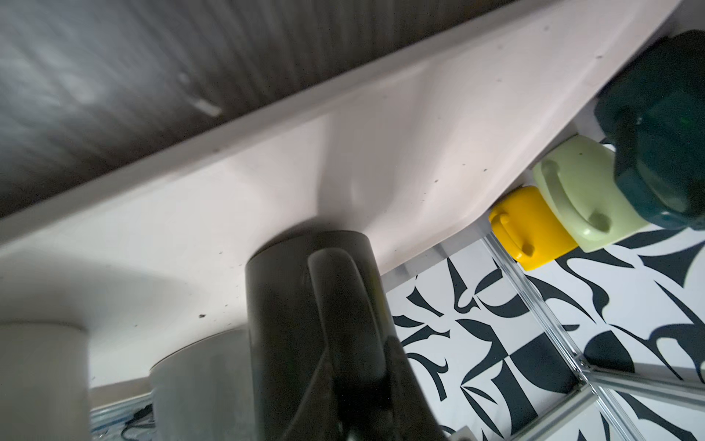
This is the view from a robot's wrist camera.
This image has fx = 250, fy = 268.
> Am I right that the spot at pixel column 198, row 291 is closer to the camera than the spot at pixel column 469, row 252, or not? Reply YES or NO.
YES
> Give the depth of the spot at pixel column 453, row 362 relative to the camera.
27 inches
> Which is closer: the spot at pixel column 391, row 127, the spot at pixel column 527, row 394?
the spot at pixel column 391, row 127
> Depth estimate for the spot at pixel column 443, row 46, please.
3 inches
